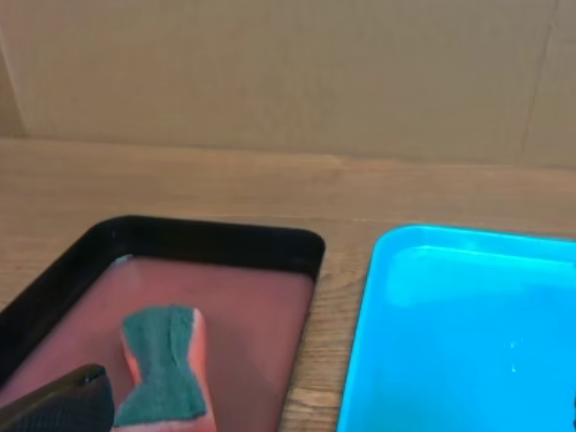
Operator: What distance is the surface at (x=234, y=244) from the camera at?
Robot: 0.399 m
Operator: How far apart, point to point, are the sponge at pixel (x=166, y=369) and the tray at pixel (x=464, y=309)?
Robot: 0.212 m
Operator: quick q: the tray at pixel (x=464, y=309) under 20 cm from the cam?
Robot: no
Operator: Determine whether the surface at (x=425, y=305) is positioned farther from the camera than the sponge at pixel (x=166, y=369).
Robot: yes
